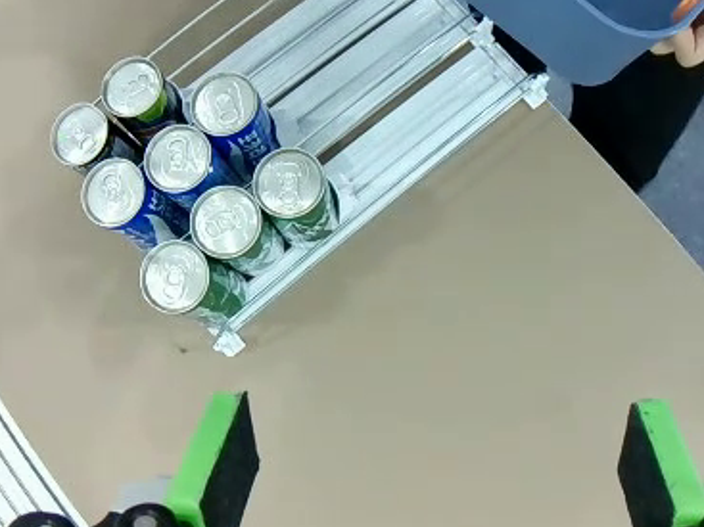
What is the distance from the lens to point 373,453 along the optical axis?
59.2 centimetres

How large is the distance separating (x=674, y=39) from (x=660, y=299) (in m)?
0.293

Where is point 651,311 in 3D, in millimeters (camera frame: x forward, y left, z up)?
(593, -273, -47)

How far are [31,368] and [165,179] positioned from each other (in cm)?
27.5

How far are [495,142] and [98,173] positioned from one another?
0.351 meters

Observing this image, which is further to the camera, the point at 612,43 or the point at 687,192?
the point at 687,192

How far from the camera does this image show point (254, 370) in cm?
60.9

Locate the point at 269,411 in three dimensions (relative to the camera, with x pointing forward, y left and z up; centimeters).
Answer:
(60.3, 7.4, -13.1)

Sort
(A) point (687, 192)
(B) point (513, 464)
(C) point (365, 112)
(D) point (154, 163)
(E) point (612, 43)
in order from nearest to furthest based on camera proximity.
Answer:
1. (E) point (612, 43)
2. (D) point (154, 163)
3. (B) point (513, 464)
4. (C) point (365, 112)
5. (A) point (687, 192)

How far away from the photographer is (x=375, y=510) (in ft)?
1.919

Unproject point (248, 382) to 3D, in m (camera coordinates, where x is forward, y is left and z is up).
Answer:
(0.608, 0.093, -0.106)

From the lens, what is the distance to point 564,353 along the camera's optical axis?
23.34 inches

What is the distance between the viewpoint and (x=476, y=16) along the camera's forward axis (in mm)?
637

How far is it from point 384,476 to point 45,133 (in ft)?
1.544

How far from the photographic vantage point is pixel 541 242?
23.94 inches

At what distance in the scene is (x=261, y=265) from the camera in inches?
22.31

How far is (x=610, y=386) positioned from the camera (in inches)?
23.07

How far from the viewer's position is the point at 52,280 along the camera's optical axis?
24.93 inches

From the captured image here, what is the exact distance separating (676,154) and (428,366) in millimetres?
1204

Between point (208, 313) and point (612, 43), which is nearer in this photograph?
point (612, 43)

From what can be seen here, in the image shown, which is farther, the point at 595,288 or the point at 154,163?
the point at 595,288

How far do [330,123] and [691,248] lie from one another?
1.181 metres

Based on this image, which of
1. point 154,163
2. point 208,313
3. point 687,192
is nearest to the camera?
point 154,163
